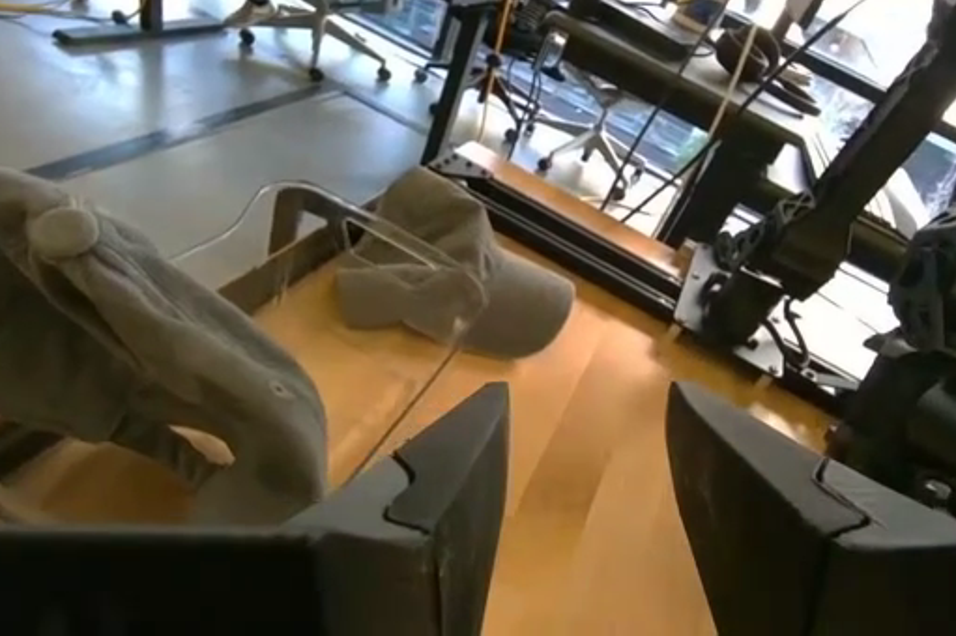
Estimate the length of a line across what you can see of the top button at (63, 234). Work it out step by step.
Actual size ~ 1.5 cm
Endpoints: (63, 206), (63, 259)
Size in the image = 259 - 206 = 53 px
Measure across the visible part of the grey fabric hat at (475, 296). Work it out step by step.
Actual size ~ 19.2 cm
Endpoints: (367, 235), (551, 339)
Size in the image = sqrt((551 - 367)**2 + (339 - 235)**2) = 211 px
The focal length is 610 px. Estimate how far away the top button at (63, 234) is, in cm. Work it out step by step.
Depth = focal length * actual size / size in the image = 610 * 1.5 / 53 = 17.3 cm
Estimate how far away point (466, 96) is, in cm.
303.3
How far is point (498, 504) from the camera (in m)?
0.09
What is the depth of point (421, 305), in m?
0.45
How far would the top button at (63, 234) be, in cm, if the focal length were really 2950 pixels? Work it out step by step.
Depth = focal length * actual size / size in the image = 2950 * 1.5 / 53 = 83.5 cm
